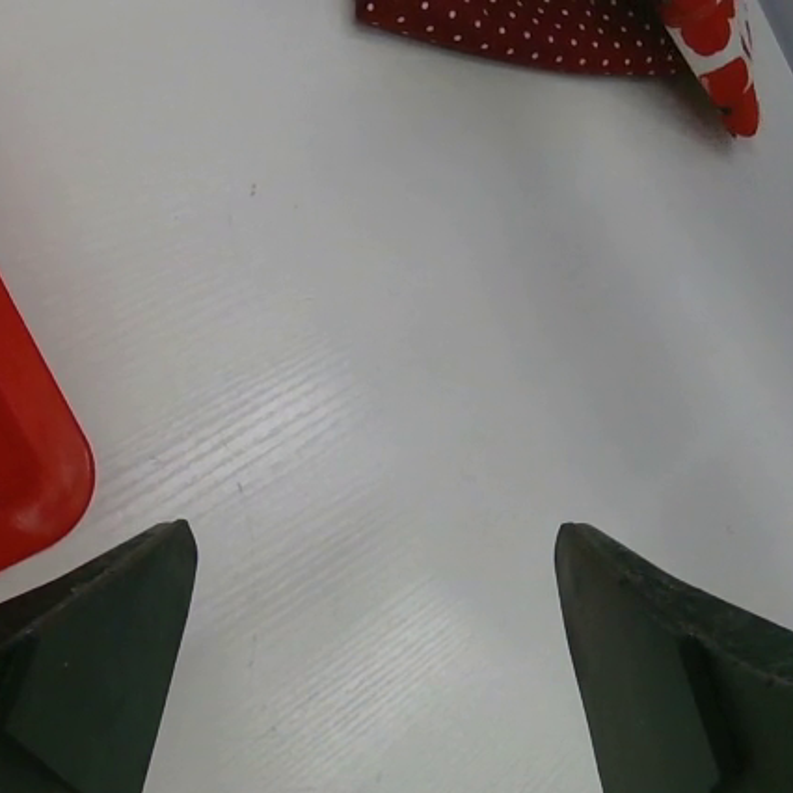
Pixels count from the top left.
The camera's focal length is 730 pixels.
<question>Left or right: which way must the jaws travel to line up with the cloth near [650, 38]?</question>
<answer>Right</answer>
<question>Along the gripper's axis, how far is the cloth near [650, 38] ahead of the jaws? Report lengths in cm.</question>
<answer>Approx. 39.2 centimetres</answer>
